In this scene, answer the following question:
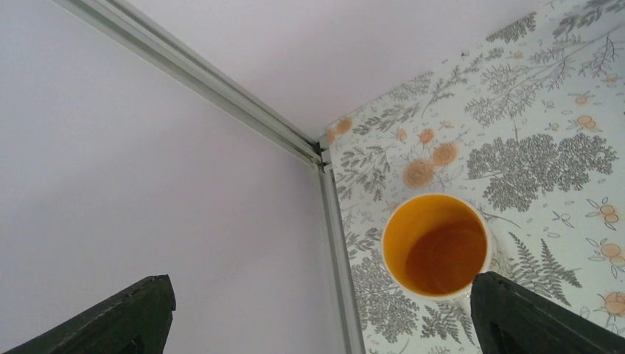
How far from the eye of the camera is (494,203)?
1.143ft

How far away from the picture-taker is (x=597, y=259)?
0.282m

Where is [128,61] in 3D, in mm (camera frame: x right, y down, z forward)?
(-194, -120, 331)

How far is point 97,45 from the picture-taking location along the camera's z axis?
0.307m

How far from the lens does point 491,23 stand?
0.411m

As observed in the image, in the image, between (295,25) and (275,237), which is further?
(275,237)

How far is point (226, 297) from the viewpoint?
1.049ft

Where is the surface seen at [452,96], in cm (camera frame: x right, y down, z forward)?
(18.7, -10.6, 42.6)

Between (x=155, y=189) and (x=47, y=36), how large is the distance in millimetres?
156

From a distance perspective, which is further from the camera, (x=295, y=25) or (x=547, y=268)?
(x=295, y=25)

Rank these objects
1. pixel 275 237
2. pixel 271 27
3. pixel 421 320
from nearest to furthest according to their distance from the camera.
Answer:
pixel 421 320, pixel 271 27, pixel 275 237

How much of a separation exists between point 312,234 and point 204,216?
0.658 feet

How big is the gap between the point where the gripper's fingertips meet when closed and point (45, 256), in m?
0.218

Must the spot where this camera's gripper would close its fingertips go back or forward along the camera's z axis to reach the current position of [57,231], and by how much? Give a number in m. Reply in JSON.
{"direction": "forward", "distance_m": 0.128}

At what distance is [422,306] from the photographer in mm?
354

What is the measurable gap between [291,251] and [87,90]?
11.51 inches

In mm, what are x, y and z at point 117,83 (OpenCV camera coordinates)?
(-192, -91, 310)

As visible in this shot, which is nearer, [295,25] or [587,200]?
[587,200]

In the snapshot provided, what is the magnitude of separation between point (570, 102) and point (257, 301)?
0.403 meters

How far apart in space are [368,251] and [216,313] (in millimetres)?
202

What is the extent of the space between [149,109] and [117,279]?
17.5 cm

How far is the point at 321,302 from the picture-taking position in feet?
1.461

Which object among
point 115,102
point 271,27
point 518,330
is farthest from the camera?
point 271,27

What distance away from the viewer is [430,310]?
0.347 m

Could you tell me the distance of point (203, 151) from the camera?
37.3 cm

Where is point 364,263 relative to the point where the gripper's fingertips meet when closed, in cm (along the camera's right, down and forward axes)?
(6.4, 7.9, 31.8)

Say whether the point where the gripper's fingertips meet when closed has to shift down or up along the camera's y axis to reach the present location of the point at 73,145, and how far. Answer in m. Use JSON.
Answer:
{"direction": "up", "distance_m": 0.059}
